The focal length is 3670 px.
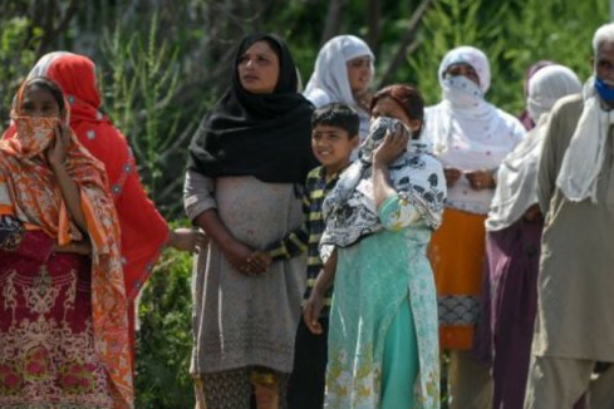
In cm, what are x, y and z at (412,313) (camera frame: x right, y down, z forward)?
(40, 41, 1400)

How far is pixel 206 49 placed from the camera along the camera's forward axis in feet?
88.8

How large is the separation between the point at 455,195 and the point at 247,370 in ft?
11.7

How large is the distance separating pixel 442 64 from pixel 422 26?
11.7 meters

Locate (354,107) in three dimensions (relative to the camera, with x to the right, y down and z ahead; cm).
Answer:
(23, -47, 1776)

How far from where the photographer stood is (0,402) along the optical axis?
13581mm

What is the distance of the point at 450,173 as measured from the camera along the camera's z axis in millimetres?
18788

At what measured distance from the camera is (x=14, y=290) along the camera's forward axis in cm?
1361

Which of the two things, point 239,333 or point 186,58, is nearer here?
point 239,333

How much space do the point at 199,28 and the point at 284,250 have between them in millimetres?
12151

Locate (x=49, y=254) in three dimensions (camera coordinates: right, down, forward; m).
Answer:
(-0.96, 0.18, 13.67)

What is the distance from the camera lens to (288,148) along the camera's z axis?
1553 cm

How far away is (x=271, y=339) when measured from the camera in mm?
15377

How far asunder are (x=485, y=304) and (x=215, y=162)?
3483 millimetres

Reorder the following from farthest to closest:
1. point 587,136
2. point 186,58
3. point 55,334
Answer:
point 186,58
point 587,136
point 55,334

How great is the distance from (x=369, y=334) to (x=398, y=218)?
46cm

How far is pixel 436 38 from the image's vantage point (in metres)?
24.8

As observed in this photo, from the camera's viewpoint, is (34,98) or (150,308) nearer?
(34,98)

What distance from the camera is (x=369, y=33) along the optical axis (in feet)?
89.4

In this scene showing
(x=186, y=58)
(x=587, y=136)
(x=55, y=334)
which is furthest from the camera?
(x=186, y=58)

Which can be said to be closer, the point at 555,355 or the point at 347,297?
the point at 347,297

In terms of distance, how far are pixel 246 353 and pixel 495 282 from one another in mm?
3299

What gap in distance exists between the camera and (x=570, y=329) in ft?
55.8
